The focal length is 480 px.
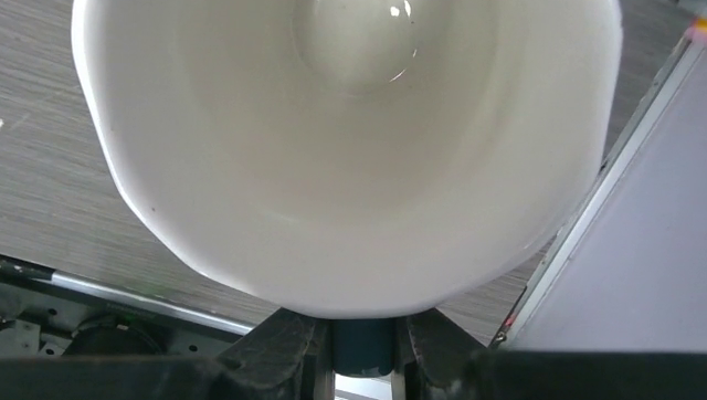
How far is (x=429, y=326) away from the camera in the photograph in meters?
0.093

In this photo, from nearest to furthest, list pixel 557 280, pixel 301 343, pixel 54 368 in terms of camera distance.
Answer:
pixel 54 368
pixel 301 343
pixel 557 280

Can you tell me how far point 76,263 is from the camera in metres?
0.336

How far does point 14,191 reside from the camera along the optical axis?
31.2 cm

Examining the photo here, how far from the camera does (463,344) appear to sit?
84 mm

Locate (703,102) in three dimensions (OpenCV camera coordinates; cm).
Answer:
(20.7, -5.8, 27.4)

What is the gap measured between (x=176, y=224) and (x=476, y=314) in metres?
0.308

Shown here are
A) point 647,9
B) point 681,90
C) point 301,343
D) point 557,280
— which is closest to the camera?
point 301,343

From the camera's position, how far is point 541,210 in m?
0.089

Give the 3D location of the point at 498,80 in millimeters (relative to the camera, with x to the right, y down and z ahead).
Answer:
(33, -27, 107)

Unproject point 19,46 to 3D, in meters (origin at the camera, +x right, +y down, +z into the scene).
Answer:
(-0.184, -0.084, 0.273)

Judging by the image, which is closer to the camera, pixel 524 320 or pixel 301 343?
pixel 301 343

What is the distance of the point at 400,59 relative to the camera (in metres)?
0.180

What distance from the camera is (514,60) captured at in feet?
0.331

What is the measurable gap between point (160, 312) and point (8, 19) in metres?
0.203

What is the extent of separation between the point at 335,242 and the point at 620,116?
0.243 meters

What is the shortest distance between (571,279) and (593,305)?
0.101 ft

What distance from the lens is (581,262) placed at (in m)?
0.337

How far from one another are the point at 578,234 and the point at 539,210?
0.899 ft

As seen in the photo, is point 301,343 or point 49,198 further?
point 49,198

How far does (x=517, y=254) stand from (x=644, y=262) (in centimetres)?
24.6

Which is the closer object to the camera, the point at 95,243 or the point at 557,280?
the point at 95,243

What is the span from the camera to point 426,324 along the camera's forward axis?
0.094 meters
